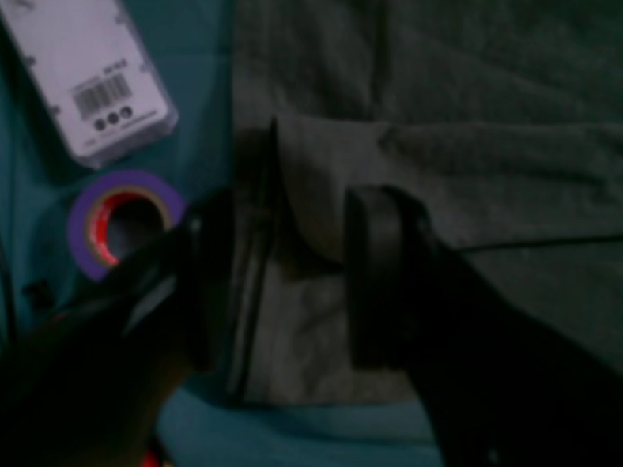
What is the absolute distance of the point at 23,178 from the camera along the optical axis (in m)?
0.196

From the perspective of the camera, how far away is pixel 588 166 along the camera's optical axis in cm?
19.4

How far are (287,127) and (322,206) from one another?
0.120 ft

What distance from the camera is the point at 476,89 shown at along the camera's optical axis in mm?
196

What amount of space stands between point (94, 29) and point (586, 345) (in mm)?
254

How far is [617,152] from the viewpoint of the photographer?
194mm

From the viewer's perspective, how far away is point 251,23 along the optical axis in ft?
0.657

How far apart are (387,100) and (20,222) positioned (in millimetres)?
176

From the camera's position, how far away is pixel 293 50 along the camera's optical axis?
0.199 meters

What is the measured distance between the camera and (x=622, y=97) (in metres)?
0.195

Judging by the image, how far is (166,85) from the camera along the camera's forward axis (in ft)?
0.651

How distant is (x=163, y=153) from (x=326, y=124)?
2.96 inches

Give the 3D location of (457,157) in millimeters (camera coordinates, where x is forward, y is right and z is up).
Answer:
(193, 64, 33)

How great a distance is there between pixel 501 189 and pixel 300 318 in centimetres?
10.6

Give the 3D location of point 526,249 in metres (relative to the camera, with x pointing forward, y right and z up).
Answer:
(0.193, 0.096, -0.007)

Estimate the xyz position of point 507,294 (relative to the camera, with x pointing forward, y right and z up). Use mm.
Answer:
(193, 88, -27)

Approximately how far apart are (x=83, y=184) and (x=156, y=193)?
40mm

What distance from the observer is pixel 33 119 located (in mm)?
197
